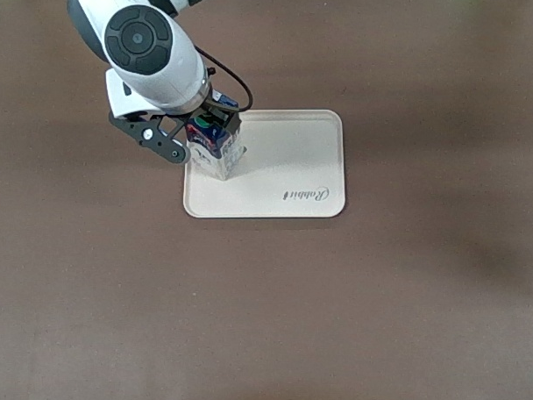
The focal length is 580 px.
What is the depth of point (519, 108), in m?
1.158
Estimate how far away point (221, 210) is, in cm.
109.9
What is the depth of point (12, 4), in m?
1.269
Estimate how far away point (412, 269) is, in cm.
104.8
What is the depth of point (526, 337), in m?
1.004
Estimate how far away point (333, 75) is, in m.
1.192
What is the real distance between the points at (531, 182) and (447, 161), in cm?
16.1
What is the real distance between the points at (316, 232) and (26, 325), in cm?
54.8
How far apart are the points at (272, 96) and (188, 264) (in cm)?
37.6
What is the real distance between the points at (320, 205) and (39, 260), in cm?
53.4
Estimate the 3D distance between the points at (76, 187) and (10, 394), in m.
0.378
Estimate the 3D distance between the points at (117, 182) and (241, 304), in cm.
33.8
